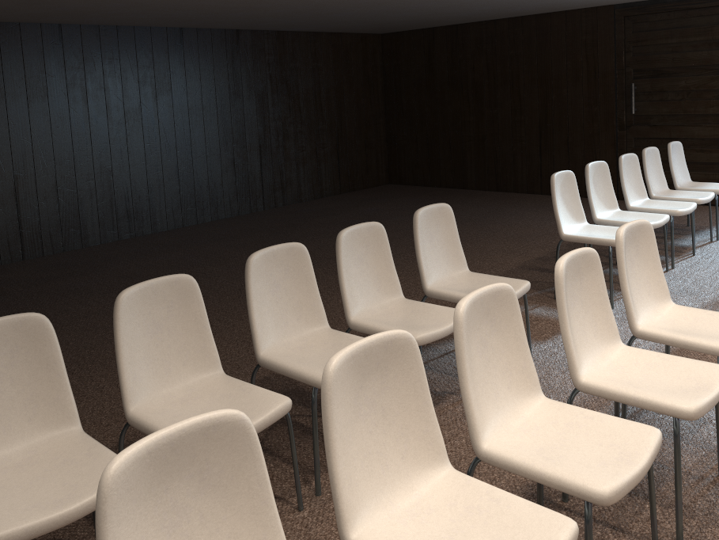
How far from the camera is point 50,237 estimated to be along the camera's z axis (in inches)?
296

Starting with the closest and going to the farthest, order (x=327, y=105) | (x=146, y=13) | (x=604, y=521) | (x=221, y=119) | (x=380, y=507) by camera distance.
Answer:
(x=380, y=507) → (x=604, y=521) → (x=146, y=13) → (x=221, y=119) → (x=327, y=105)

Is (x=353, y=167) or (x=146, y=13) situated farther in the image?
(x=353, y=167)

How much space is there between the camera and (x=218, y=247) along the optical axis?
7425 millimetres

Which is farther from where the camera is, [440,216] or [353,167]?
[353,167]

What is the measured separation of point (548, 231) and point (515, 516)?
568cm

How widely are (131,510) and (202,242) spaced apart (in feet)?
21.0

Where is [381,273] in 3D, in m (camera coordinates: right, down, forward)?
(0.12, 0.01, 3.68)

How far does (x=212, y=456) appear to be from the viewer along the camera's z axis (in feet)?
5.28

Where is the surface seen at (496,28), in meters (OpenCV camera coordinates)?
(1.93, -3.37, 9.35)

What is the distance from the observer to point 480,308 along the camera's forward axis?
236cm

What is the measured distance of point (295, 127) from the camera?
32.0 ft

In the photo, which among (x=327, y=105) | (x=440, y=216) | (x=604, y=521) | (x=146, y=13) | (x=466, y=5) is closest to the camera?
(x=604, y=521)

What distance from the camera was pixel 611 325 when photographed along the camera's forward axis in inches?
115

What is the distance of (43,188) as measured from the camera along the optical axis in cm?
735

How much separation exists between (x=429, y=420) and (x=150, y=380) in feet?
3.82

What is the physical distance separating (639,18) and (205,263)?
19.2 feet

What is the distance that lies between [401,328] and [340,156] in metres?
7.49

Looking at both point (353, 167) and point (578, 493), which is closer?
point (578, 493)

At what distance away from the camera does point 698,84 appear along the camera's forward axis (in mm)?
7809

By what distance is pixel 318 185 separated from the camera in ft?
33.6

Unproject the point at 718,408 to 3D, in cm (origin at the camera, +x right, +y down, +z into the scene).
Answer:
(139, 53, 279)

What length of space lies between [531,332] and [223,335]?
79.6 inches
